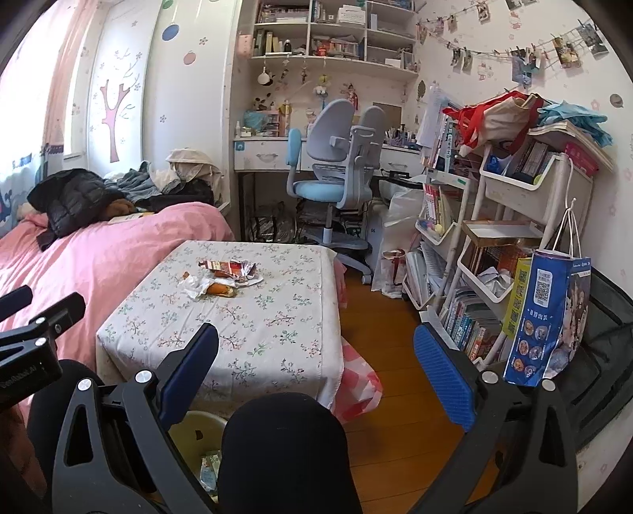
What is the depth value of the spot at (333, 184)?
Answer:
1.11 metres
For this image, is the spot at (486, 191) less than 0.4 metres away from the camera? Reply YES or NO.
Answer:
NO
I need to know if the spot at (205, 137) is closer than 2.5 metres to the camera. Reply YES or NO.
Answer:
YES
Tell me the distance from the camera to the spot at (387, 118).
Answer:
1.62 metres
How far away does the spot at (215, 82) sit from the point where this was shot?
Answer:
1.11 metres
